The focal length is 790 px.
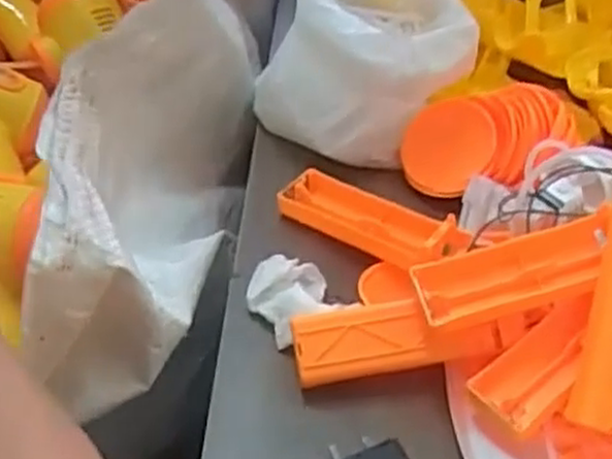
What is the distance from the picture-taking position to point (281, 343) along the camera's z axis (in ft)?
1.294

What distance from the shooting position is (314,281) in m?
0.421

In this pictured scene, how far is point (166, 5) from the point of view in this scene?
1.331 ft

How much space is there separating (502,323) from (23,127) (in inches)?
13.11

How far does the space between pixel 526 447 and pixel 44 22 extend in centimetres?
45.6

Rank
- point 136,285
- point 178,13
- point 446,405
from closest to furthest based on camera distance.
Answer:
1. point 136,285
2. point 446,405
3. point 178,13

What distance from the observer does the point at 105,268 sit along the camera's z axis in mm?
332

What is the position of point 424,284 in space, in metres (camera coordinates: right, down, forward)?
(0.057, 0.026, 0.378)

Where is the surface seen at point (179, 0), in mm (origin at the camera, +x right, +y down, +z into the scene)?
(-66, -120, 411)

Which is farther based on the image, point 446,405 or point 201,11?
point 201,11

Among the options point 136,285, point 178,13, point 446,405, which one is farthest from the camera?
point 178,13

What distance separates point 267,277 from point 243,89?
150 mm

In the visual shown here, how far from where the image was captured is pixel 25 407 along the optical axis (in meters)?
0.263

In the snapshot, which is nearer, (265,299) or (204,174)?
(265,299)

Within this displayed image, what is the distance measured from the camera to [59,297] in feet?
1.078

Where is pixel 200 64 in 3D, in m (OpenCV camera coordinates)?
(-0.061, -0.096, 0.458)

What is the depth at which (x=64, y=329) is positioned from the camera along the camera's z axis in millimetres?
343

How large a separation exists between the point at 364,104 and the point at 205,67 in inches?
3.78

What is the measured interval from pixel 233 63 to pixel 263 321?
16.8 centimetres

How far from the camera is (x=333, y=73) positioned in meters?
0.462

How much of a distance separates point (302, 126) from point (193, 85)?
0.071 meters

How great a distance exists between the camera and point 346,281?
43.1cm

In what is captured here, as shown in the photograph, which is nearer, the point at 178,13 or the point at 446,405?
the point at 446,405
